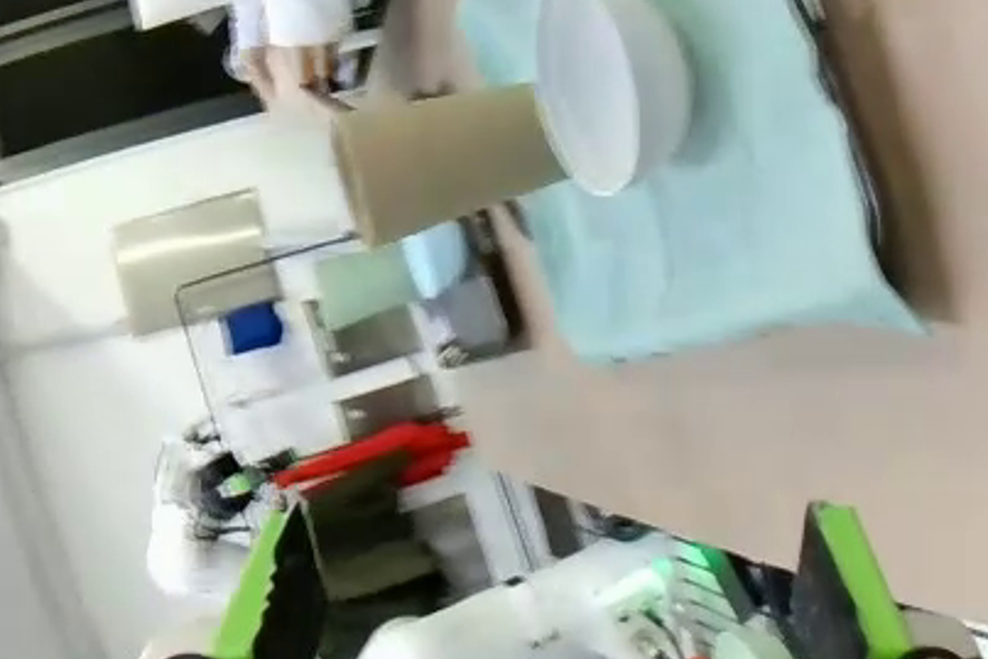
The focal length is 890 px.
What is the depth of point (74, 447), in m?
4.23
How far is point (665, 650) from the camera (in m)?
1.06
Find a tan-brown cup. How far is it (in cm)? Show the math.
Position in the image: (422, 162)
Edge pixels: (425, 101), (465, 214)
Size in pixels = sqrt((465 - 425)^2 + (214 - 101)^2) = 120 px
Actual size: about 7.4 cm
Distance from the camera = focal length * actual size / size in pixels = 890 * 7.4 / 120 = 54.9 cm
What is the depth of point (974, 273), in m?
0.31
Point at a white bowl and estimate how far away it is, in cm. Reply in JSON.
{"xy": [592, 121], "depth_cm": 48.2}
